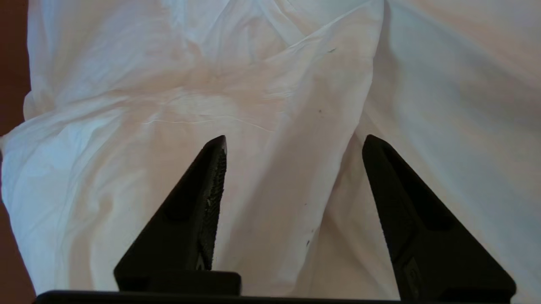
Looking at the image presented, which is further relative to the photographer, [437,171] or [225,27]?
[225,27]

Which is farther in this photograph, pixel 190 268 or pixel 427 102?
pixel 427 102

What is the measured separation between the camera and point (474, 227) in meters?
0.145

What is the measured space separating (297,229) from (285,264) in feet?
0.070

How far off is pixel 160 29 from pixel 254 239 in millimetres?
386

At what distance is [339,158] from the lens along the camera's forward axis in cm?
17.6

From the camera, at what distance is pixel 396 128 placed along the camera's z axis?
168 millimetres

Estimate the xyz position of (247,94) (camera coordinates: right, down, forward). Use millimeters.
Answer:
(-21, -53, 235)

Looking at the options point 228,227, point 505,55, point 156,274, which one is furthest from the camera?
point 228,227

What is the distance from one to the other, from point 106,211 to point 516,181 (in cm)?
26.7

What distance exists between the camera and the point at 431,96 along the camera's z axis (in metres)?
0.153

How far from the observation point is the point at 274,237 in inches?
6.54

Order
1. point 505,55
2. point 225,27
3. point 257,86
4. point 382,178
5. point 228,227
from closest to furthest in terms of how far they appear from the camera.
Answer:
1. point 382,178
2. point 505,55
3. point 228,227
4. point 257,86
5. point 225,27

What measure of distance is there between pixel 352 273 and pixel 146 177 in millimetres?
170

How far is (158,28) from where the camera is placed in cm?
42.4

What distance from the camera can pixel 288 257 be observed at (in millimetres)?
164

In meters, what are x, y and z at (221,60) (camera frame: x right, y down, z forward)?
(-0.061, -0.117, 0.333)

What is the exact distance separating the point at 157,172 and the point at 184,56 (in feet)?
0.714

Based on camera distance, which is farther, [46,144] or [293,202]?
[46,144]

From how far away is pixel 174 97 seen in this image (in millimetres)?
269

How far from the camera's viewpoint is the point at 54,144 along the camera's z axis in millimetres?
346

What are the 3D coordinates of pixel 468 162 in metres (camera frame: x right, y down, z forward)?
(0.102, 0.003, 0.143)

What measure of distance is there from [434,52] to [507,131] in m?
0.054
